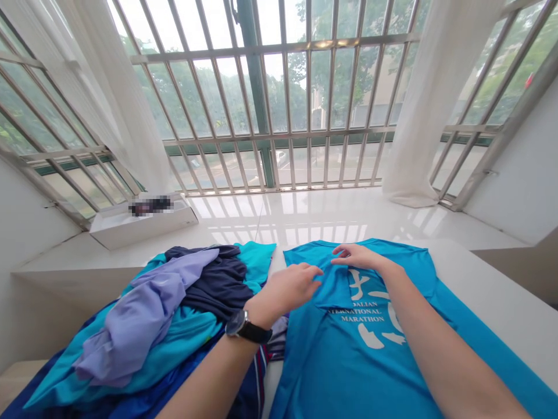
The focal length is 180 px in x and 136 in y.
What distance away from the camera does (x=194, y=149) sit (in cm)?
100.9

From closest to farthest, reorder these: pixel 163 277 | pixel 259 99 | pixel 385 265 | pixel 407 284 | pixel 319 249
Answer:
pixel 407 284 → pixel 385 265 → pixel 163 277 → pixel 319 249 → pixel 259 99

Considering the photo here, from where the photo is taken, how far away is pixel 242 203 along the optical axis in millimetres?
1286

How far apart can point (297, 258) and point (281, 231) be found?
99.0cm

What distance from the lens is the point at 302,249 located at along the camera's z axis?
1.761 feet

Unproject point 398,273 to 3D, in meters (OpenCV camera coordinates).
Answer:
(0.222, 0.157, 0.325)

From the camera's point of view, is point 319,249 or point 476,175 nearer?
point 319,249

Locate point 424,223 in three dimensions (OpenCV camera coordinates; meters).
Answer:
(0.850, 0.111, 1.022)

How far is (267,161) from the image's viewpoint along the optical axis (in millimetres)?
1097

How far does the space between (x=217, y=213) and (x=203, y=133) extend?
714mm

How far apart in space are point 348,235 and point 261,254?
3.809ft

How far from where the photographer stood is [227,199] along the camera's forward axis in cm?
127.2

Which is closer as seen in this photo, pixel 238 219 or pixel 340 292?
pixel 340 292

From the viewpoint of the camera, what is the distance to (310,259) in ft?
1.627

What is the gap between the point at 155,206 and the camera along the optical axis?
0.891m

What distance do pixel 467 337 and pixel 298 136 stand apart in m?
1.027

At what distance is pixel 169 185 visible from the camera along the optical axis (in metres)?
1.108

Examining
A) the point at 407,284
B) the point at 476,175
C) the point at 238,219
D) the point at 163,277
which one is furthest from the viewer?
the point at 238,219

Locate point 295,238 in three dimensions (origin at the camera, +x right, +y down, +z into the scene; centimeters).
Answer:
(13.9, 32.0, 152.1)

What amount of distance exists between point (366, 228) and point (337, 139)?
88.7 cm

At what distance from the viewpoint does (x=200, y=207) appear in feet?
4.352

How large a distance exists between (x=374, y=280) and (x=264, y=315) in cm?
29.6

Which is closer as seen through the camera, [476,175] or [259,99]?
[476,175]
